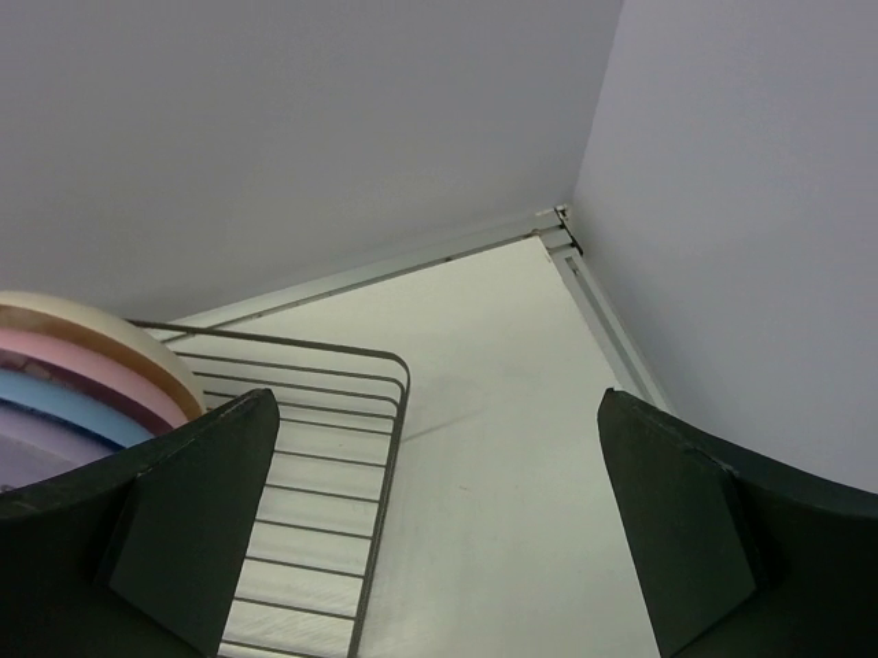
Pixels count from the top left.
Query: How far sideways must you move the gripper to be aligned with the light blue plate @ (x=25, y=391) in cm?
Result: 25.2 centimeters left
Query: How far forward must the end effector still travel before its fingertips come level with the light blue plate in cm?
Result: 10.2 centimeters
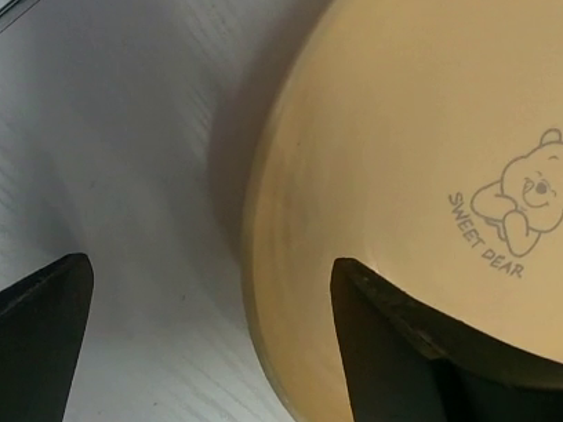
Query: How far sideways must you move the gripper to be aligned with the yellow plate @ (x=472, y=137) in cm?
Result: 7.8 centimeters right
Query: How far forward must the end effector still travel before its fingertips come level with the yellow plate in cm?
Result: 3.6 centimeters
